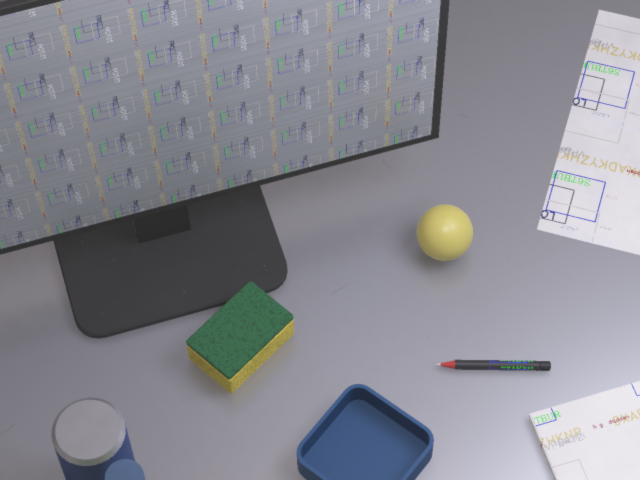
How about the sponge at x=240, y=337, does it exceed 0.04 m across? Return JSON. Answer: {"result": true}
What's the camera depth reading for the can at x=90, y=438? Measure in m. Return JSON. Answer: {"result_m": 1.53}
